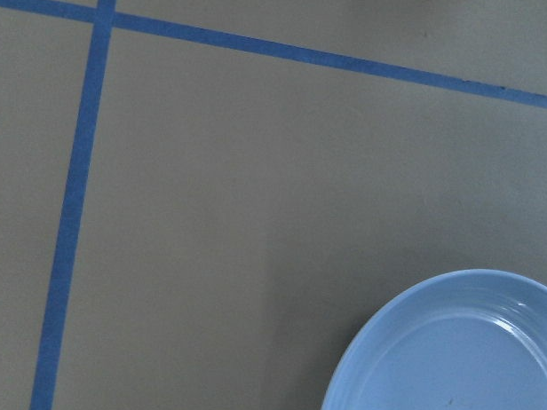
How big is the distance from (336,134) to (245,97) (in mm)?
60

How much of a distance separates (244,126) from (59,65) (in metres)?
0.11

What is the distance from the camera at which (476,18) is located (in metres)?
0.29

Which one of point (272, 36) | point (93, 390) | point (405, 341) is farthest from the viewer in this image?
point (272, 36)

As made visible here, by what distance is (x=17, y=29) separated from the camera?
0.23 m

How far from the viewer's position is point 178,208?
22.8cm

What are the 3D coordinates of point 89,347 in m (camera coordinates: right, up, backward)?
(-0.093, -0.072, -0.208)

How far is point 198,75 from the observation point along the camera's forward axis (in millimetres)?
243

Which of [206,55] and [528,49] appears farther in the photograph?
[528,49]

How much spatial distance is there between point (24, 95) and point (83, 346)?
5.37 inches

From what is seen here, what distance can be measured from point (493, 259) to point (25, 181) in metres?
0.28

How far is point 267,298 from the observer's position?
0.757ft

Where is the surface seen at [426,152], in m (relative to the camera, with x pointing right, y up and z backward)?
(0.099, 0.034, -0.268)

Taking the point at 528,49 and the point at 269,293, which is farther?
the point at 528,49

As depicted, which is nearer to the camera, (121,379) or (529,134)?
(121,379)

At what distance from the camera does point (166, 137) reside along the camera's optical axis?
0.23m

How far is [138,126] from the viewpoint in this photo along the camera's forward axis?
0.759 feet

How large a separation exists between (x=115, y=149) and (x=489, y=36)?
0.27 metres

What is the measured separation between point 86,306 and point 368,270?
0.16 m

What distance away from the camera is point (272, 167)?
0.800 ft

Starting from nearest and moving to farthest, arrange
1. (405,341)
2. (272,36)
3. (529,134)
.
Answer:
(405,341) → (272,36) → (529,134)

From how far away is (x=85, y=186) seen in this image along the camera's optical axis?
22.0 centimetres

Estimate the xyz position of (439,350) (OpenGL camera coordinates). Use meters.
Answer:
(0.095, -0.084, -0.237)
